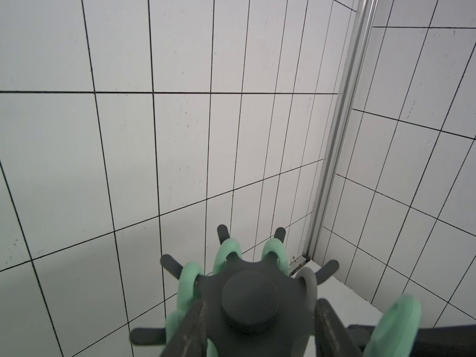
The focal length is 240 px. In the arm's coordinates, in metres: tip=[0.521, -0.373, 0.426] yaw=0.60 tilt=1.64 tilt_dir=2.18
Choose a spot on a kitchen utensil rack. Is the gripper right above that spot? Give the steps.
Kitchen utensil rack: at (251, 302)
Where the gripper would land: (259, 309)
Error right in the picture ≈ -0.003 m
Error up in the picture ≈ 0.002 m
Picture right, in the arm's axes = (cos(yaw), sin(yaw)) = (cos(0.60), sin(0.60)) = (0.825, 0.565)
Picture up, in the arm's axes = (-sin(yaw), cos(yaw)) = (-0.565, 0.825)
Move = error right * picture right + error up * picture up = -0.003 * (0.825, 0.565) + 0.002 * (-0.565, 0.825) = (-0.004, 0.000) m
Goal = tip + move = (0.521, -0.373) + (-0.004, 0.000) = (0.517, -0.373) m
Distance to move = sqrt((-0.004)^2 + 0.000^2) = 0.004 m
Lined up (within 0.02 m)? 0.004 < 0.02, so yes
